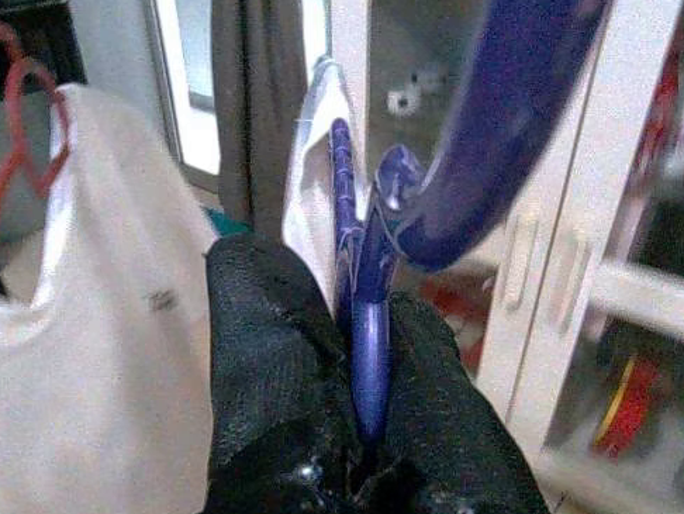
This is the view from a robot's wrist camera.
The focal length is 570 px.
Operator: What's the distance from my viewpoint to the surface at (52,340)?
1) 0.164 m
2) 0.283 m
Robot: 2) 0.283 m
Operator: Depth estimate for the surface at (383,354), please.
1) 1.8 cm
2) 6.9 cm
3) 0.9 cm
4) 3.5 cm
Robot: 2) 6.9 cm
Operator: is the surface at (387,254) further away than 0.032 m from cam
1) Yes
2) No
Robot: 1) Yes
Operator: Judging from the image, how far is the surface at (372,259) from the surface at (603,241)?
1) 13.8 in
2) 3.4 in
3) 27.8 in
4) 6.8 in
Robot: 3) 27.8 in
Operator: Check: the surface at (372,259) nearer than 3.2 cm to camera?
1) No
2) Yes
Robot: 1) No
